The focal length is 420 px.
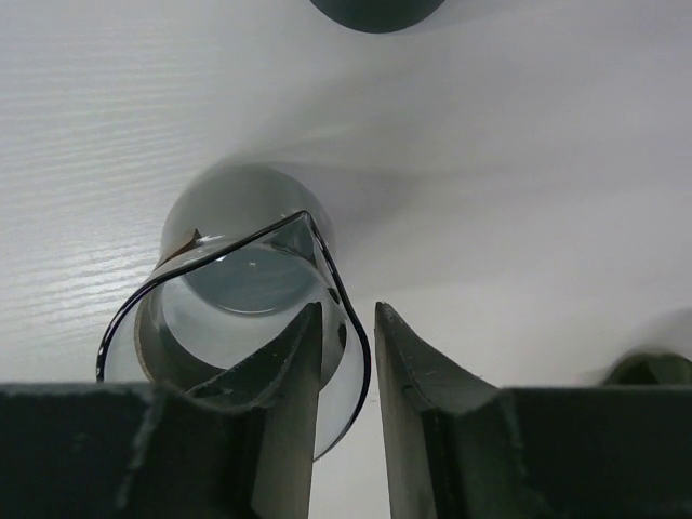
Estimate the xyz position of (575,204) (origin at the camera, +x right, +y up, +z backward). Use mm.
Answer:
(140, 36, -262)

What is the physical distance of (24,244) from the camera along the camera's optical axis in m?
0.210

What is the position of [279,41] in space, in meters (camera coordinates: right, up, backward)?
(-0.035, 0.107, -0.204)

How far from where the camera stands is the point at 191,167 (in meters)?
0.214

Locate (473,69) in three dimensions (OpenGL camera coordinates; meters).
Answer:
(0.065, 0.103, -0.225)

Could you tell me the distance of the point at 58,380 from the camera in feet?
0.767

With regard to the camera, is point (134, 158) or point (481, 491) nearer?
point (481, 491)

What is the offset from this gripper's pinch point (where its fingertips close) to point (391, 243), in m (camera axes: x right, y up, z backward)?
(0.025, 0.028, -0.097)

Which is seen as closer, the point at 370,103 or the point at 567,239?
the point at 370,103

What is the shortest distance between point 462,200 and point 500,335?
98 millimetres

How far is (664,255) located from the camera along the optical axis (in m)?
0.288

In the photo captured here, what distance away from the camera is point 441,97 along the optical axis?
0.226 metres

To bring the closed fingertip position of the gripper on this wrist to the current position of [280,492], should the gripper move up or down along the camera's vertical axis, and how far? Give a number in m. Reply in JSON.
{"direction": "down", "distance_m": 0.022}

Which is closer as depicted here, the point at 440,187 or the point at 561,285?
the point at 440,187

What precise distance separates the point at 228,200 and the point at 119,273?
7.0 centimetres

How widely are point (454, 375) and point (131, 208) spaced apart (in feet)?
0.634

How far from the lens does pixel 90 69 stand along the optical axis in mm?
193

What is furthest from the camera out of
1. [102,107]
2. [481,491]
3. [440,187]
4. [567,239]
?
[567,239]

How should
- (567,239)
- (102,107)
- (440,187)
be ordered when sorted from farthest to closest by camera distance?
(567,239), (440,187), (102,107)

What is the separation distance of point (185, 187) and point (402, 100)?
122 millimetres

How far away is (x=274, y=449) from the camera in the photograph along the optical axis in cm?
6.3

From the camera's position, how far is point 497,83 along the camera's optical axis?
0.230 meters

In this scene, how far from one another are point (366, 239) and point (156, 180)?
0.376 feet

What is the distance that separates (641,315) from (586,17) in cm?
20.3

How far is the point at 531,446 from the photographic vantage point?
32 millimetres

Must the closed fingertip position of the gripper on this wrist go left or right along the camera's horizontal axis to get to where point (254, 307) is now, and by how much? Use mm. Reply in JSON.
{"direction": "left", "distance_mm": 52}

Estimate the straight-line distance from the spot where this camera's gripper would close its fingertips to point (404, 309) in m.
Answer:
0.118
